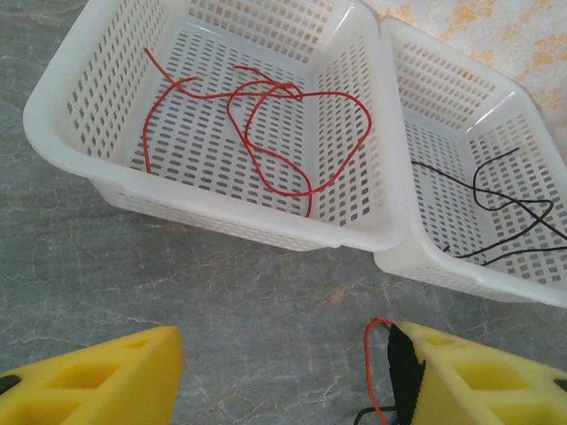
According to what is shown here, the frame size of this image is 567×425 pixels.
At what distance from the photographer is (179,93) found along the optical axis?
1.223 feet

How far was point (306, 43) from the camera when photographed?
45.7 centimetres

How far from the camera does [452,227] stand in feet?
1.47

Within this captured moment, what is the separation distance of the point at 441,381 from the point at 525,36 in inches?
22.30

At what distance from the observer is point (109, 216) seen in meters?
0.29

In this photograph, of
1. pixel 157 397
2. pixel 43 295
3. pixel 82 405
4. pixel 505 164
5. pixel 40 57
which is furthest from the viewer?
pixel 505 164

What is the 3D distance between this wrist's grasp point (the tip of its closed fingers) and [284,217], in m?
0.14

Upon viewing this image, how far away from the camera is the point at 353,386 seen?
302mm

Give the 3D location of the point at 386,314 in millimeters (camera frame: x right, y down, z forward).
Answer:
(109, 103, 351)

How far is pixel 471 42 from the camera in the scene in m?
0.47

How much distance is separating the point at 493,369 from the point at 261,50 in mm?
465

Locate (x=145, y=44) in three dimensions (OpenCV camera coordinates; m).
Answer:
(-0.133, -0.168, 0.344)

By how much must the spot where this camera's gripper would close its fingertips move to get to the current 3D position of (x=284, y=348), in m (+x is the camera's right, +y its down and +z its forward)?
(0.004, 0.080, 0.200)

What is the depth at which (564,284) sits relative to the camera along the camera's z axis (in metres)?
0.38

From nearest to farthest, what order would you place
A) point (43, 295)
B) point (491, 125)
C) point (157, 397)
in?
point (157, 397)
point (43, 295)
point (491, 125)

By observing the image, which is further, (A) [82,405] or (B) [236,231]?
(B) [236,231]

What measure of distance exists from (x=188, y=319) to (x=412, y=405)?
0.740 feet

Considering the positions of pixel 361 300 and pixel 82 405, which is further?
pixel 361 300

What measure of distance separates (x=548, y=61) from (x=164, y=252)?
0.57 meters

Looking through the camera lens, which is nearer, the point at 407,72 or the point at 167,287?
the point at 167,287

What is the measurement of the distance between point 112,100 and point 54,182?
3.26 inches

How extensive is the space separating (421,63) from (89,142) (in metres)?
0.43

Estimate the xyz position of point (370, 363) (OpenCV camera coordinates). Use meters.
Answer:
(0.084, 0.138, 0.319)

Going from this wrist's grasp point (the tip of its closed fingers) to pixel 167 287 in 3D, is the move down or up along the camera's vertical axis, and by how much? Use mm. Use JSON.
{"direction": "down", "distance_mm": 25}

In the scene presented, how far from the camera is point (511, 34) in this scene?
460 millimetres

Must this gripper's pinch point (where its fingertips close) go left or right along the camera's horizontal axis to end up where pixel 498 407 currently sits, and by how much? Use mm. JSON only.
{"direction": "right", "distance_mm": 34}

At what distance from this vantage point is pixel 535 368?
0.07 m
